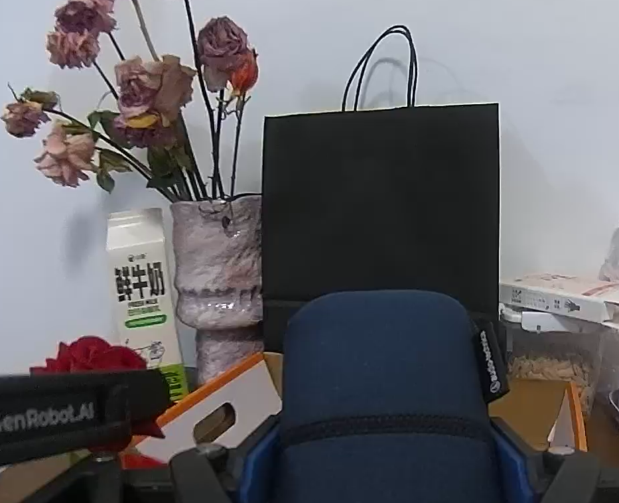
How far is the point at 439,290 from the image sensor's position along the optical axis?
463 millimetres

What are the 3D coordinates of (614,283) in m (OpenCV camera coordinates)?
(0.306, 0.026, 0.430)

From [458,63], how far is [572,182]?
193 mm

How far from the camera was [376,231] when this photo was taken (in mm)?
485

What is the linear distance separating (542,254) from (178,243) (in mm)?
423

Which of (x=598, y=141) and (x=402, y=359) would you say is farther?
(x=598, y=141)

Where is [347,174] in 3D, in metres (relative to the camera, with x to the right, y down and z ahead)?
(0.037, -0.078, 0.492)

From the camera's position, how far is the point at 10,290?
0.900m

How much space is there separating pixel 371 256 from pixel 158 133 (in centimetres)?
25.1

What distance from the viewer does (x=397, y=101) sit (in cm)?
57.0

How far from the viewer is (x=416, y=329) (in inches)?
5.34

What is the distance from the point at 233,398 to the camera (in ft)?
1.532

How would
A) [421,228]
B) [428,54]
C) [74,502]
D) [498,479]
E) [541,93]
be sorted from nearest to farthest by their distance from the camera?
[74,502]
[498,479]
[421,228]
[541,93]
[428,54]

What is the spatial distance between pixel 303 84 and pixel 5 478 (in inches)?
22.46

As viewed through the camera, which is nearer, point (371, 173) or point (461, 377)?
point (461, 377)

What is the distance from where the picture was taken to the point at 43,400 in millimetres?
89

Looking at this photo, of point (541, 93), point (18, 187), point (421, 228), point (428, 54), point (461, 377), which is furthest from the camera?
point (18, 187)

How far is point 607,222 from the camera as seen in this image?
49.3 centimetres

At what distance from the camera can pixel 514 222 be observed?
21.11 inches

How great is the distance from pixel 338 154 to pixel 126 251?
263 mm

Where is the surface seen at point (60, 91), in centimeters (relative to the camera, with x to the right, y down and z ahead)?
(-45.3, -29.5, 77.5)

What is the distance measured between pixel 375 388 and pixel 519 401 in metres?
0.358
